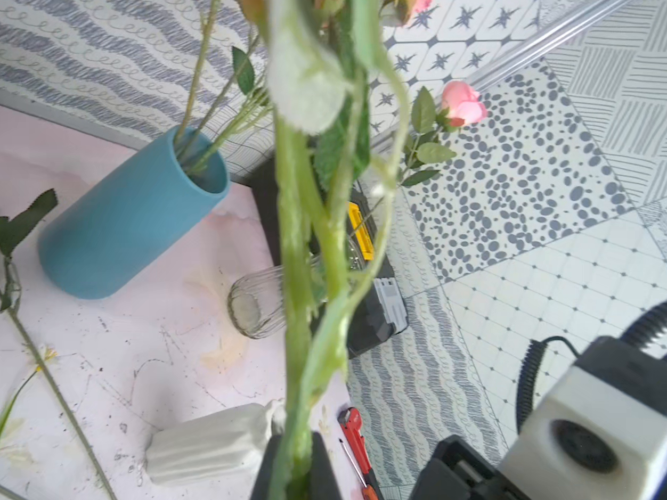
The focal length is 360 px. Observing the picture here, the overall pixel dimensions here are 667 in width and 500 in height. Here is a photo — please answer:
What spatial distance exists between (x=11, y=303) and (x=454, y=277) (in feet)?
2.41

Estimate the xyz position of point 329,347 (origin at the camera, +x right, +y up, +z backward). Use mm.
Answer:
(-1, -19, -74)

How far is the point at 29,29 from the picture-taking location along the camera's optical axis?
352 millimetres

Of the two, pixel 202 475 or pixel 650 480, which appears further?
pixel 202 475

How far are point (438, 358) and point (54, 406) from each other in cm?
68.0

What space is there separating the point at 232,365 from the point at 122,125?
15.29 inches

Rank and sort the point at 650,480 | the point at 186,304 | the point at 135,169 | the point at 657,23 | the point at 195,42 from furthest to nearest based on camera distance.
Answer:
the point at 657,23, the point at 186,304, the point at 195,42, the point at 135,169, the point at 650,480

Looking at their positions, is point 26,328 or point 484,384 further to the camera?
point 484,384

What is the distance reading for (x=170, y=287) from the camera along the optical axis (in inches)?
19.31

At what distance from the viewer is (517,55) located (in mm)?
750

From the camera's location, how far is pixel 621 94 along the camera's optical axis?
68.7 cm

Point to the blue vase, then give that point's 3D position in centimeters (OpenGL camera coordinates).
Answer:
[129,216], at (-18.3, 2.7, -30.1)

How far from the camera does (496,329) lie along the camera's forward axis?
2.438 ft

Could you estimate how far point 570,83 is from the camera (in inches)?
28.59

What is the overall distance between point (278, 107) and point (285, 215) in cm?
2.0

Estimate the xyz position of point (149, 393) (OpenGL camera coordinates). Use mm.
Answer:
(-222, -161, -407)

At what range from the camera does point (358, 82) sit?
0.222 feet

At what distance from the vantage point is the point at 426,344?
2.628 feet
